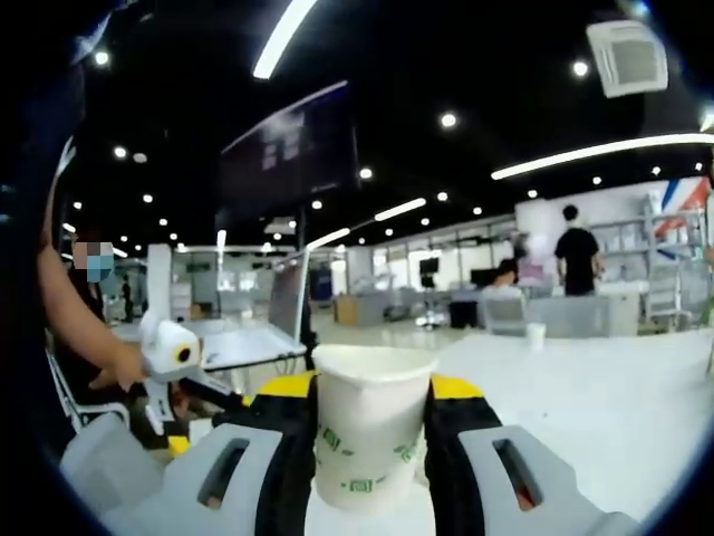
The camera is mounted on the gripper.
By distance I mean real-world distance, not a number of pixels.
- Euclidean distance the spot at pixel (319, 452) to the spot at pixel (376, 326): 17.0 feet
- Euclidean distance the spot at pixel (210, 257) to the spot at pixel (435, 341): 18.5 feet
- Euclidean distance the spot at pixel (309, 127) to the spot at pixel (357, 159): 0.6 feet
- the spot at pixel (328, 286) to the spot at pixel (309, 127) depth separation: 17.1 feet
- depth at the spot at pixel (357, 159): 1.6 feet
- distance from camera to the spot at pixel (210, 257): 16.9 feet
